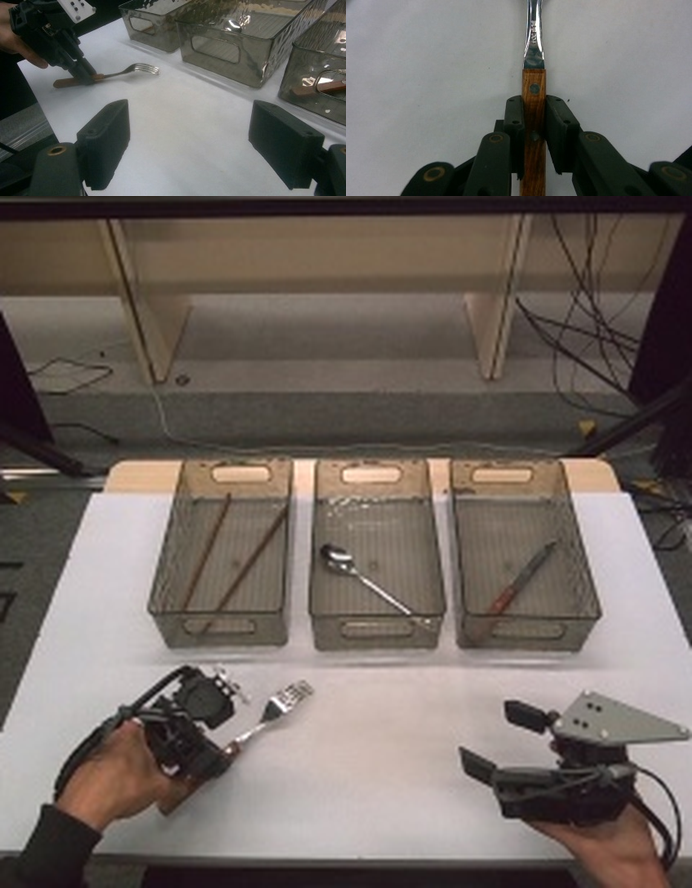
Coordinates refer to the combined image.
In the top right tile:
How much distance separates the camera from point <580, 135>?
7.0 centimeters
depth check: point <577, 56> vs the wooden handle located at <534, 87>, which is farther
Point <577, 56>
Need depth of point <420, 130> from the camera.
11.4 centimeters
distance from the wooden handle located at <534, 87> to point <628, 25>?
7.6 centimeters
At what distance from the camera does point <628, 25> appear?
11.0 centimeters
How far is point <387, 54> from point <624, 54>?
14.9 centimeters
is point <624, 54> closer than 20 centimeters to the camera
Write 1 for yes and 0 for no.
1
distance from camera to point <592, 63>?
11.2 centimeters
